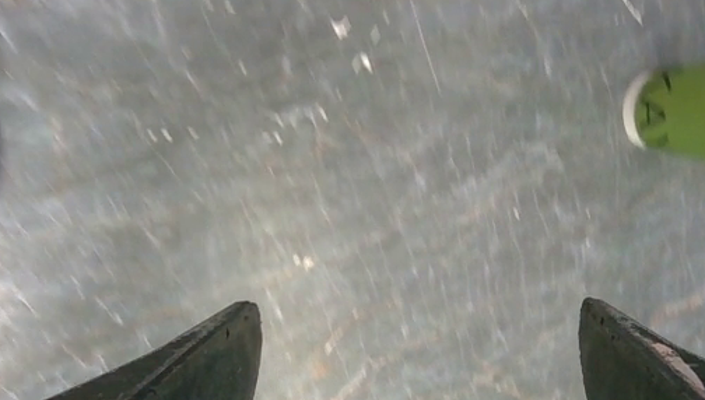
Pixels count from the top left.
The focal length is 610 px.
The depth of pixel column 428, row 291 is 42.0 centimeters.
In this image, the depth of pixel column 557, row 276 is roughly 46.5 centimeters.
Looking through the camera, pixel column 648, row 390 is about 9.4 centimeters away.
